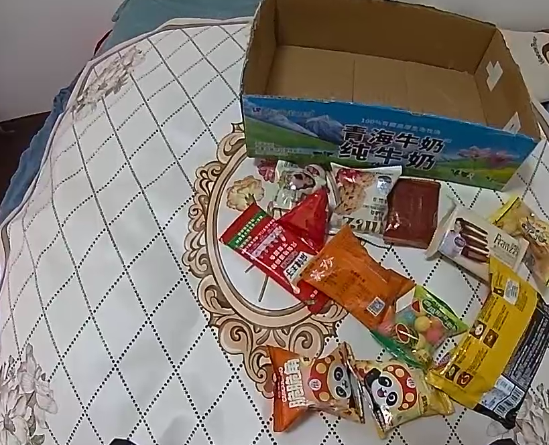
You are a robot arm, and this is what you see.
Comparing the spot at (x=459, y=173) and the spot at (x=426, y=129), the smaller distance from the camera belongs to the spot at (x=426, y=129).
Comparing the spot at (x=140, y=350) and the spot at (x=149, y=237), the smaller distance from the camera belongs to the spot at (x=140, y=350).
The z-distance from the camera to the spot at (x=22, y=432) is 0.34 meters.
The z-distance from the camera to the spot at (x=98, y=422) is 0.34 meters.
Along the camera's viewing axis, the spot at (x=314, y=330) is 0.38 meters out.
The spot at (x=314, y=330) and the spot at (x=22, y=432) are 0.34 meters apart.
